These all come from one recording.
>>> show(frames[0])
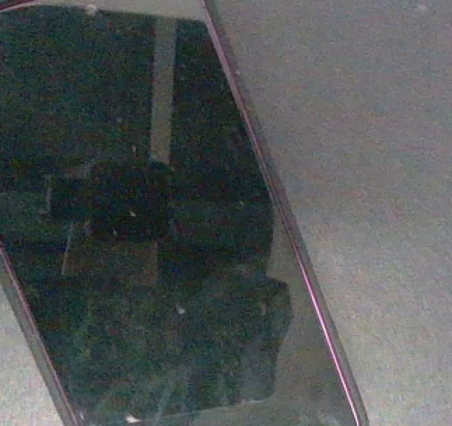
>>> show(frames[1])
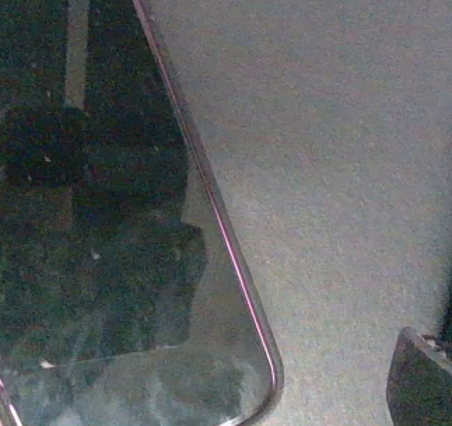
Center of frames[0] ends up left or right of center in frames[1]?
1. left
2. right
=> 1
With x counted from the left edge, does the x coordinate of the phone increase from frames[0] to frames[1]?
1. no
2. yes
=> 1
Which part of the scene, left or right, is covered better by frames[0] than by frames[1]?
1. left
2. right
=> 1
